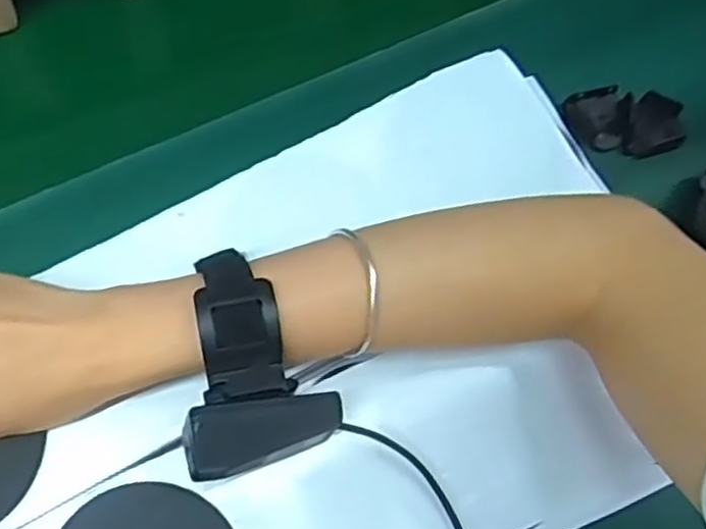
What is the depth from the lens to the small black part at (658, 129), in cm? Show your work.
Edge pixels: (653, 90), (653, 156)
Physical size across the line of sight ≈ 4.1 cm
Size in the image = 156 - 90 = 66 px
Focal length ≈ 740 px
Depth = focal length * physical size / size in the image = 740 * 4.1 / 66 = 46.0 cm
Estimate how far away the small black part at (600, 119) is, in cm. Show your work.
Edge pixels: (560, 113), (630, 113)
Physical size across the line of sight ≈ 4.2 cm
Size in the image = 630 - 560 = 70 px
Depth = focal length * physical size / size in the image = 740 * 4.2 / 70 = 44.4 cm
